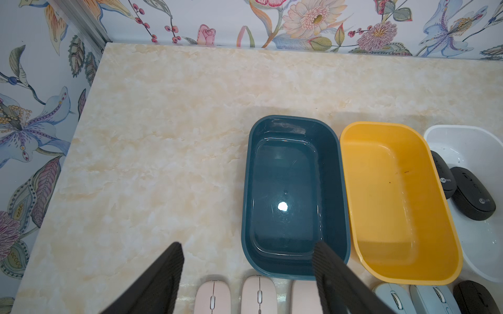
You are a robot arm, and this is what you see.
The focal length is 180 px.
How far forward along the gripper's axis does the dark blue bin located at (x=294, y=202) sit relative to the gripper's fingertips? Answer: 20.1 cm
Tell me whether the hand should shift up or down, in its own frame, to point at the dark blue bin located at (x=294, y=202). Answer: down
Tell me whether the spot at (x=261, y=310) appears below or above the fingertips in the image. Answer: below
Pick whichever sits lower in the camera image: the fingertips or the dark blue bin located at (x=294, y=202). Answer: the fingertips
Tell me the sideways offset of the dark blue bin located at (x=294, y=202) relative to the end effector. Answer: 8.6 cm right
